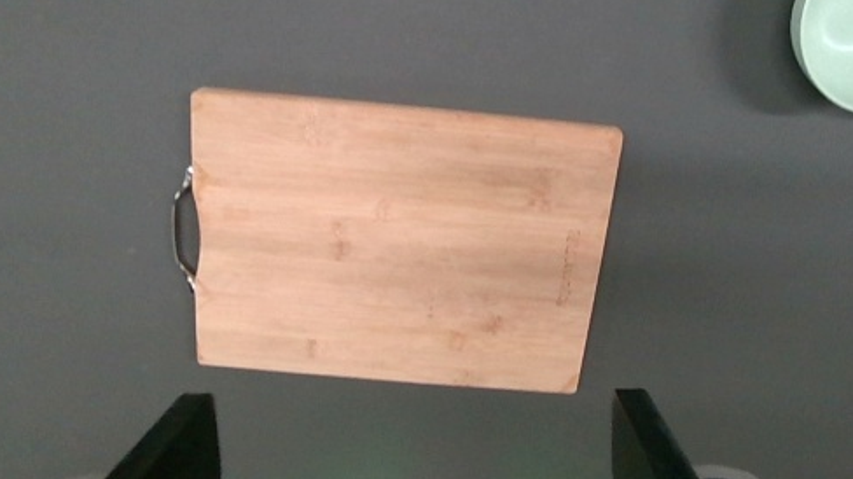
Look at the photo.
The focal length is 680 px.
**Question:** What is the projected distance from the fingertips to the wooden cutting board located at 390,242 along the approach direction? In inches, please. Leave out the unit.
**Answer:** 15.2

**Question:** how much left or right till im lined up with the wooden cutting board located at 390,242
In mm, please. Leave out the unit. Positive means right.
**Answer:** -47

